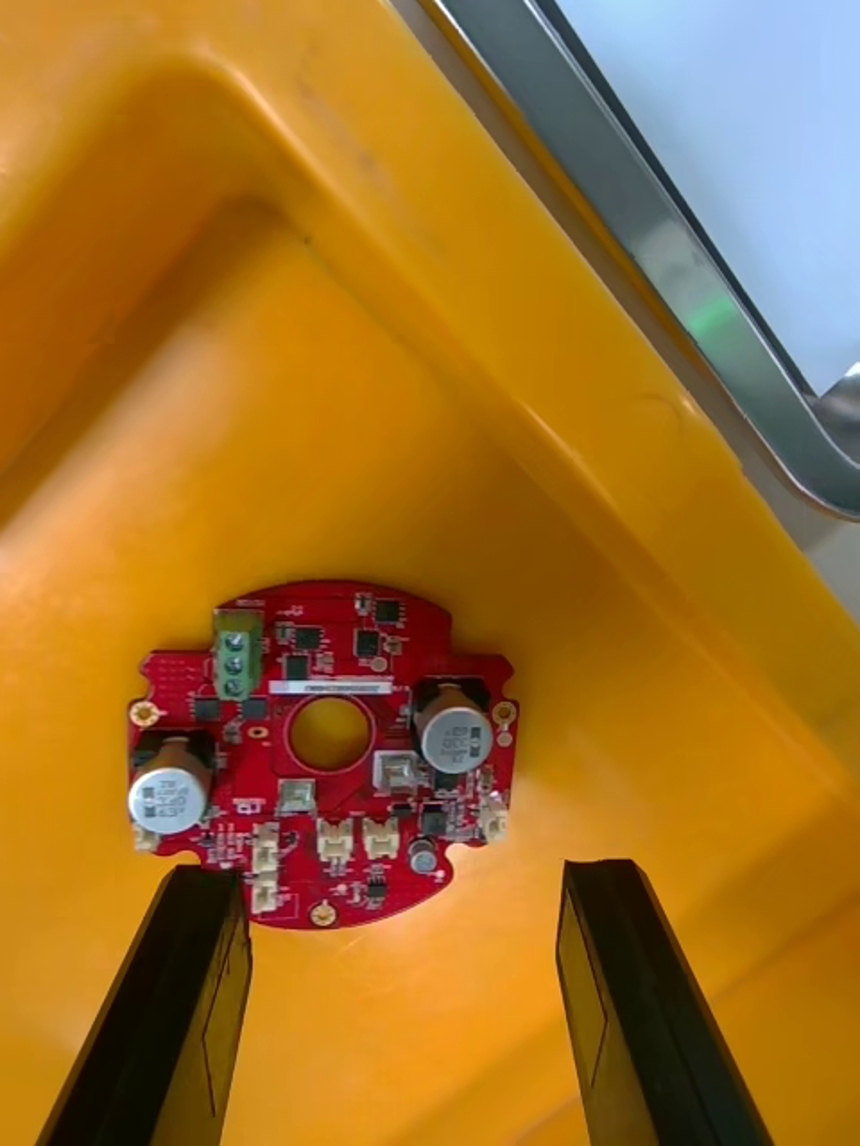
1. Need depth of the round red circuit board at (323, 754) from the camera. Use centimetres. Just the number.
16.8
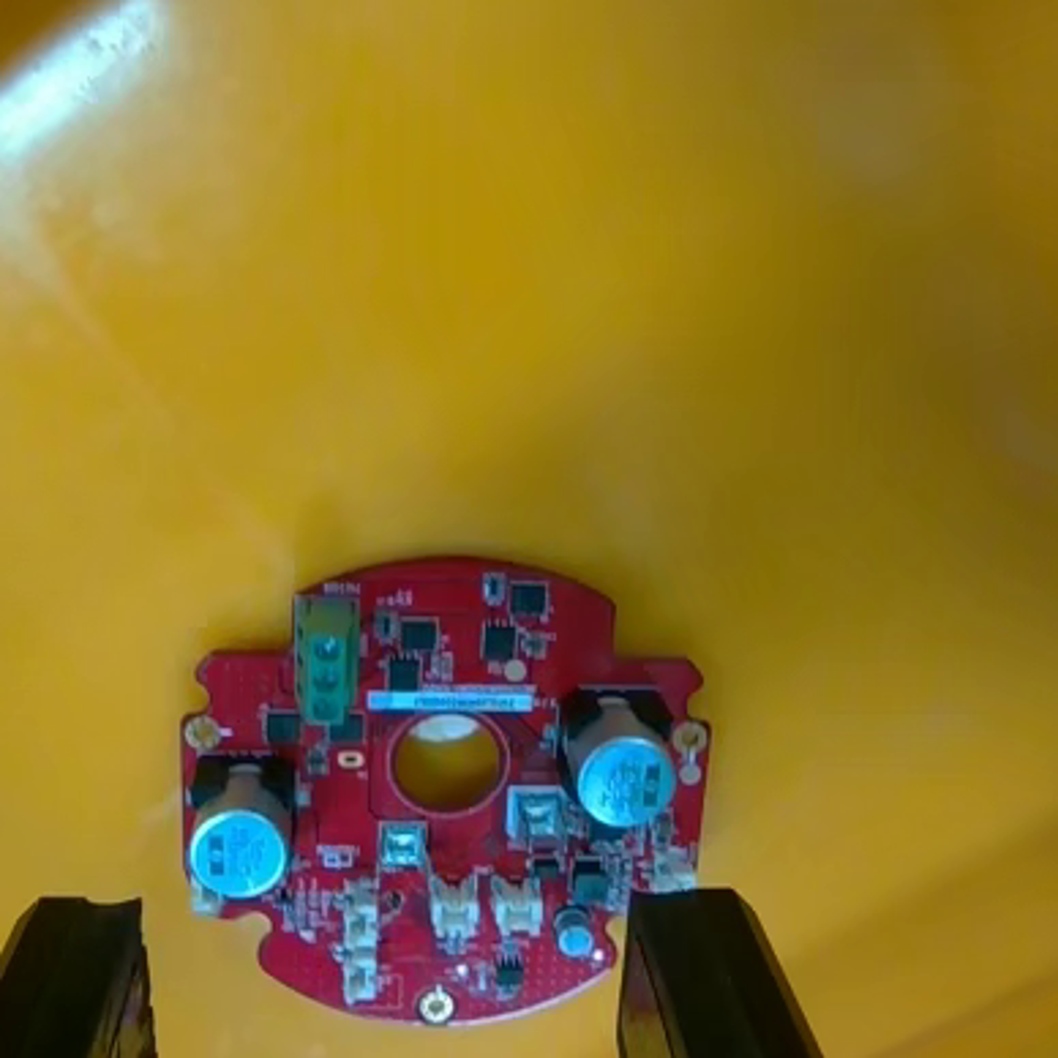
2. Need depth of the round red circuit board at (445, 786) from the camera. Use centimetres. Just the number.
18.9
